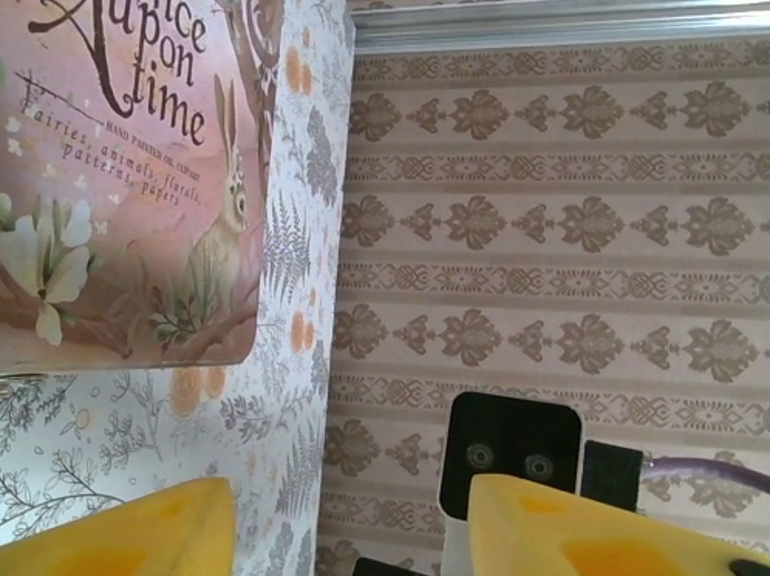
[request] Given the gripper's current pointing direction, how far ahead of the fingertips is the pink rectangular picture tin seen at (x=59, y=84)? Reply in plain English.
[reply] It's 6.3 centimeters.
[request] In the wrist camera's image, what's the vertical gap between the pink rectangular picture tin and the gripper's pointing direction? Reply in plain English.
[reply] 5.4 centimeters up.
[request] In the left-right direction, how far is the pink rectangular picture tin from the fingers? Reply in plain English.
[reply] 6.2 centimeters to the left, approximately.
